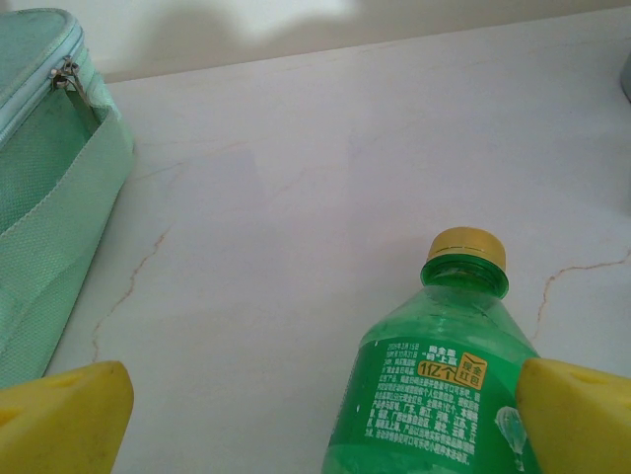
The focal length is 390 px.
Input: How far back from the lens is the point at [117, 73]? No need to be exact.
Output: around 41 centimetres
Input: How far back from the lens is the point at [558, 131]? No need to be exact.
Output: around 26 centimetres
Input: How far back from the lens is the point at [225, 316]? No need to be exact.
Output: around 19 centimetres
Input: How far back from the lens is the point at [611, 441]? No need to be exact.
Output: around 6 centimetres
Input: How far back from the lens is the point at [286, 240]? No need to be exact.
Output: around 22 centimetres
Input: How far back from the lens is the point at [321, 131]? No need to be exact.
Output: around 28 centimetres
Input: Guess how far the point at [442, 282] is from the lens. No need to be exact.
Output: around 14 centimetres
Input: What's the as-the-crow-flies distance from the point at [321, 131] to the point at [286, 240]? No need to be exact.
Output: around 11 centimetres
